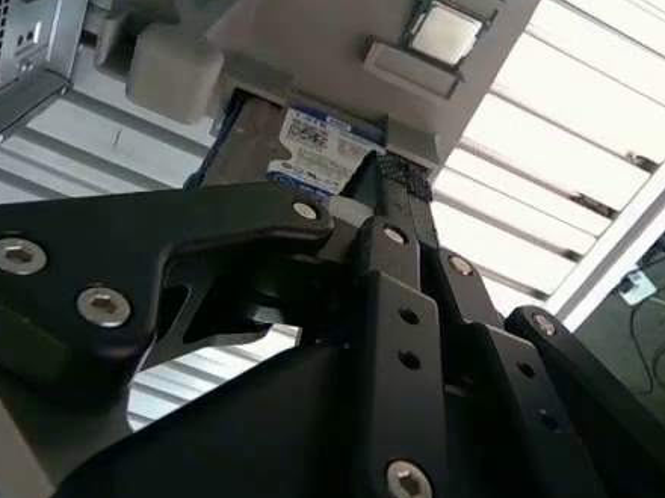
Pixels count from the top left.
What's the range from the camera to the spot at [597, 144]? 37.4 centimeters.
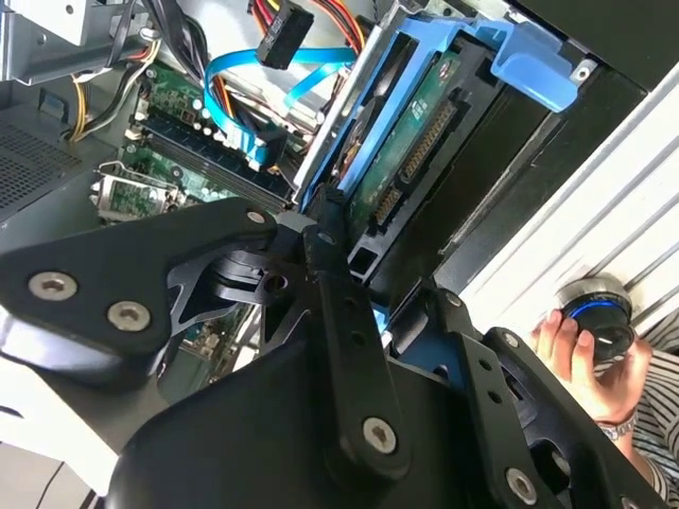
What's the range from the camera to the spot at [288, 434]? 6.4 centimeters.
